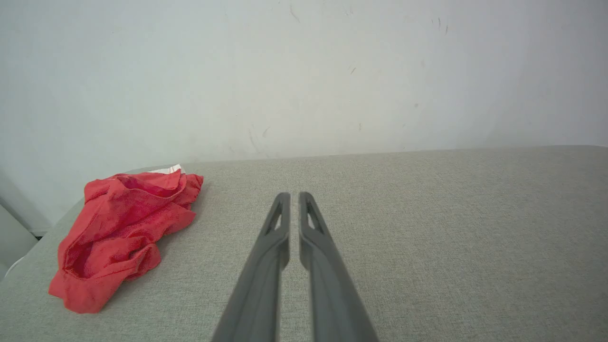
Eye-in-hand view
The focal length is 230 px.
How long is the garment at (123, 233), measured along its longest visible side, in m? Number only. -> 0.18
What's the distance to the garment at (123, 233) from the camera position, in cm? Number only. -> 25
